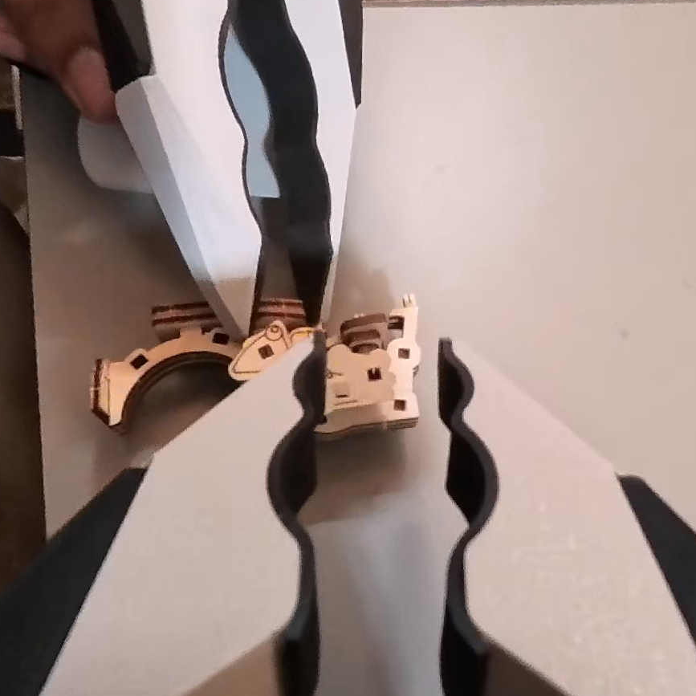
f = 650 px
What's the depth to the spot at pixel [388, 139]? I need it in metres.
0.234 m.
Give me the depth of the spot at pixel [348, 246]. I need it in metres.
0.215 m.
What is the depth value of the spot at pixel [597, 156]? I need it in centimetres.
23.0 cm.
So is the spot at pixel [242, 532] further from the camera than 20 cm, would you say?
No.
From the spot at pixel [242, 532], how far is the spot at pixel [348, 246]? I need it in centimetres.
14.5 cm.
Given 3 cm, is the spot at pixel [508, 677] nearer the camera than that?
No.
